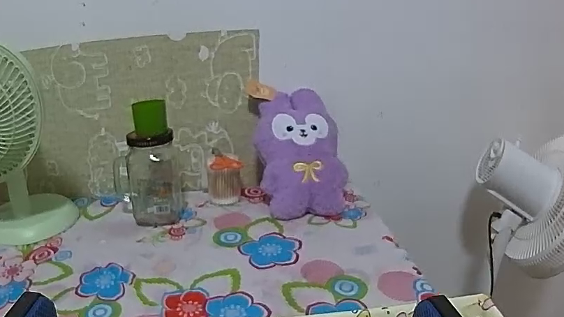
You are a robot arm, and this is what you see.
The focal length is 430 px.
Prompt: Would choosing the green cap at <149, 114> be an error if the request was for whichever of the green cap at <149, 114> and the purple plush bunny is further left in the image?
Response: No

Prompt: Seen from the camera, does reaching the green cap at <149, 114> from its right put the hand between the purple plush bunny and the green cap at <149, 114>?
Response: Yes

